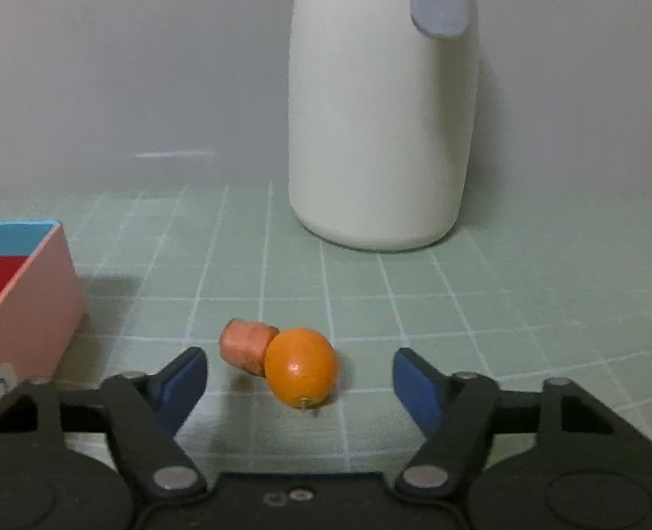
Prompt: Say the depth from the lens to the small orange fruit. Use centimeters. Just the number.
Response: 16

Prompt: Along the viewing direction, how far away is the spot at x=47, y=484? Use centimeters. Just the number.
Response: 5

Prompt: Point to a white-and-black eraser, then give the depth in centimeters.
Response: No white-and-black eraser visible

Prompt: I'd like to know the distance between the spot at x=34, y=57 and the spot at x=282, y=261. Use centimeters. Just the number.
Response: 34

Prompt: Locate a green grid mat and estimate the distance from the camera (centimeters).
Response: x=513, y=302, 24 centimeters

